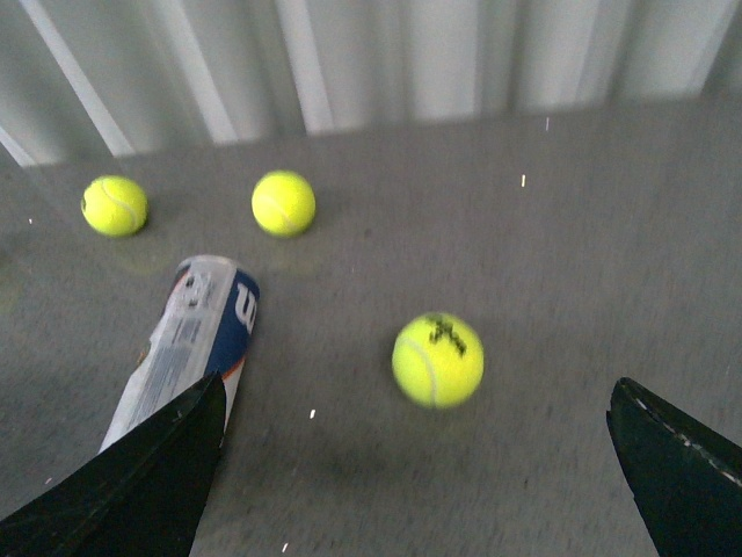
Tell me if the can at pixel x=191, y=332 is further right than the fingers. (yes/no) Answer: no
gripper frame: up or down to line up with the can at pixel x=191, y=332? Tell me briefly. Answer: Move the gripper down.
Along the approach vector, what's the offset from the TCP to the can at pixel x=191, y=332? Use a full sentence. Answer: The remaining forward travel before the fingers are even with the can at pixel x=191, y=332 is 8.1 inches.
